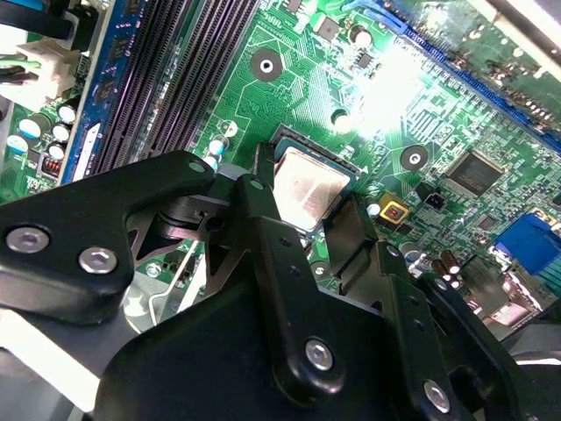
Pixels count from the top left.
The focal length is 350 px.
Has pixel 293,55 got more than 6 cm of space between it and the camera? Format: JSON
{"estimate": true}
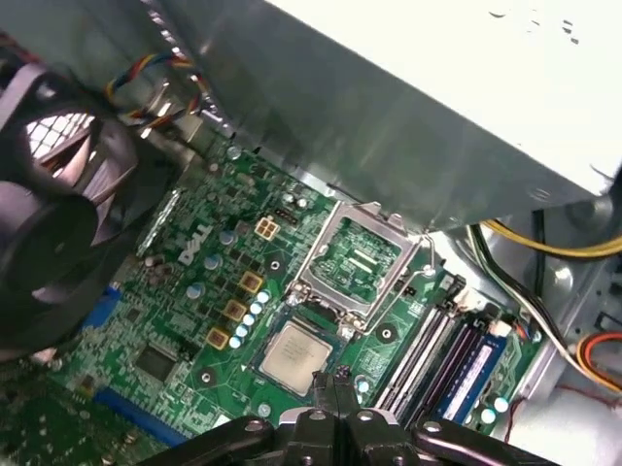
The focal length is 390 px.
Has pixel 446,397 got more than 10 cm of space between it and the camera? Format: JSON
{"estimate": true}
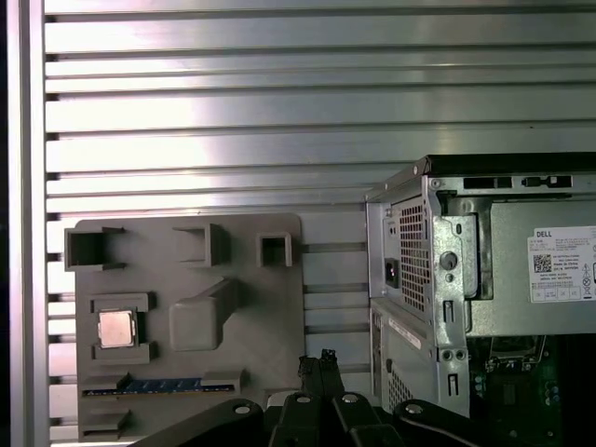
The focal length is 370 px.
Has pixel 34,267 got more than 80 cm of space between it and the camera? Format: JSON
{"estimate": false}
